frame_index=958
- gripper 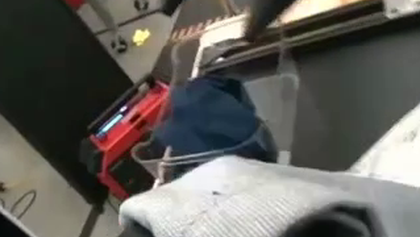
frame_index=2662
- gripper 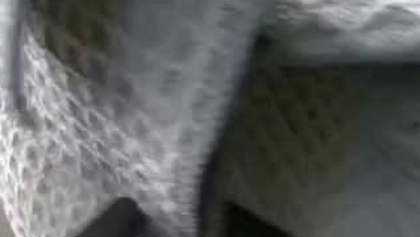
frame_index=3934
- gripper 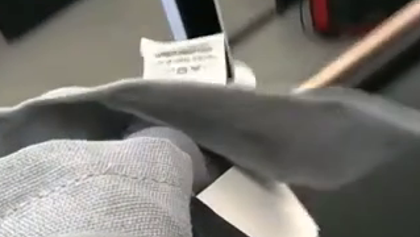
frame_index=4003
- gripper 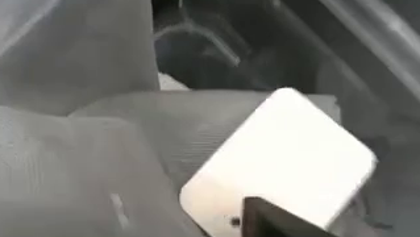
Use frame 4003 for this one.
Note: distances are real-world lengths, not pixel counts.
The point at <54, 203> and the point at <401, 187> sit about 0.17 m from each other.
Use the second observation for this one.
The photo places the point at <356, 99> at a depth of 0.10 m.
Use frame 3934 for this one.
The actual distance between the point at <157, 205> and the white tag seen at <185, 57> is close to 0.07 m.
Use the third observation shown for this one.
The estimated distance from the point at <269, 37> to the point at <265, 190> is 1.69 m.
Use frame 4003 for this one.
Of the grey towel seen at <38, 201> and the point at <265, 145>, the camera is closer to the grey towel seen at <38, 201>.
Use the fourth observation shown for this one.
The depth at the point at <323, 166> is 0.11 m.
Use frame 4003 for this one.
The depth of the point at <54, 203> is 0.08 m.
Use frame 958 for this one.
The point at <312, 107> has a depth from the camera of 0.60 m.
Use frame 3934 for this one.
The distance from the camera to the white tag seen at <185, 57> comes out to 0.14 m.
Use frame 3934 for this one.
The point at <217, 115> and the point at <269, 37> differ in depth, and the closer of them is the point at <217, 115>.
